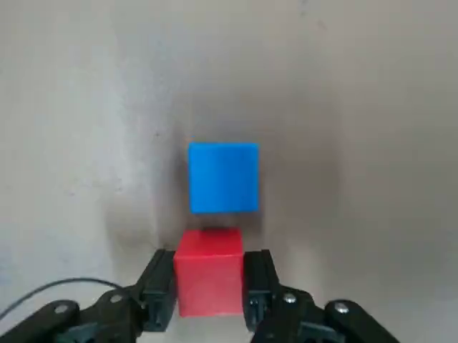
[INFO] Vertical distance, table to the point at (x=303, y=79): 0.0 inches
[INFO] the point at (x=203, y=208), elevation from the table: 1.2 inches
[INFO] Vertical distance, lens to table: 6.7 inches
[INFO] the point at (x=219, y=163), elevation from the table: 1.2 inches
